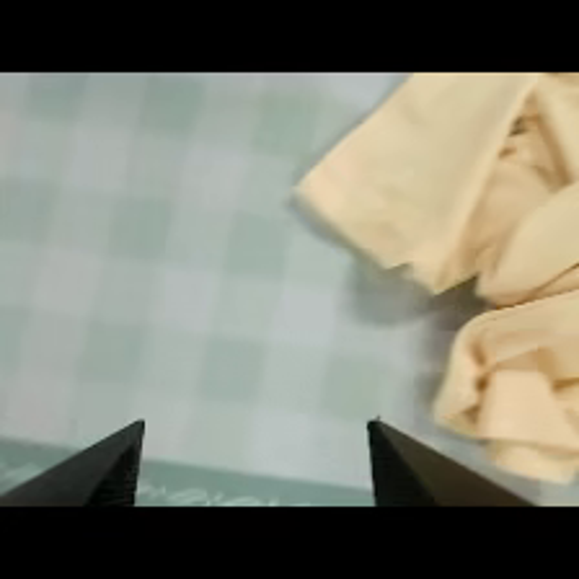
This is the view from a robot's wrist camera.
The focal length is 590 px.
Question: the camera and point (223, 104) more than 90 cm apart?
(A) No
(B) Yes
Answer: (A)

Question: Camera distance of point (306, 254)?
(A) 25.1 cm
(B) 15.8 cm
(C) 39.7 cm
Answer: (C)

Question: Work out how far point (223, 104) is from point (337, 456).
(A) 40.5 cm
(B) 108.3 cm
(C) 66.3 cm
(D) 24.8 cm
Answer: (D)

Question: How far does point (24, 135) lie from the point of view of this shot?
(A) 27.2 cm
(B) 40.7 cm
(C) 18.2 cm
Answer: (B)

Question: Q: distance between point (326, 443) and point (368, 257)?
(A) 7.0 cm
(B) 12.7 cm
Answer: (B)

